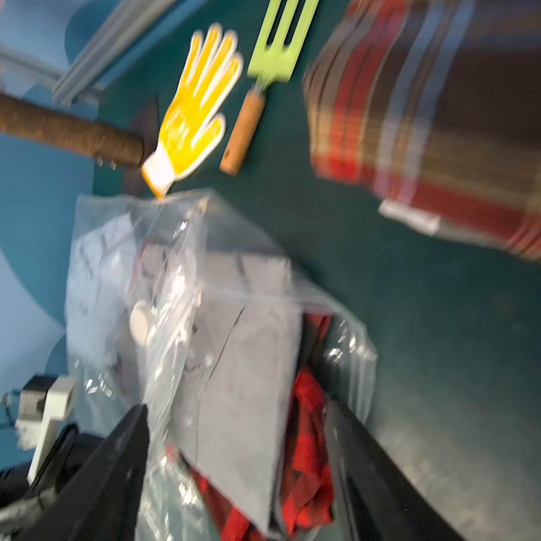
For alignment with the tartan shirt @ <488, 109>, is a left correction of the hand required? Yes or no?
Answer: no
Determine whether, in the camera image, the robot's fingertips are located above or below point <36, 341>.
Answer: below
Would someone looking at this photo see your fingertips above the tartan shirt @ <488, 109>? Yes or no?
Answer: no
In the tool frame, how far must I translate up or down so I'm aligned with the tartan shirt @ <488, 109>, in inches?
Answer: up by 3 inches
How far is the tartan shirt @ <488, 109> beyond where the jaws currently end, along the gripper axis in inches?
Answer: 4 inches
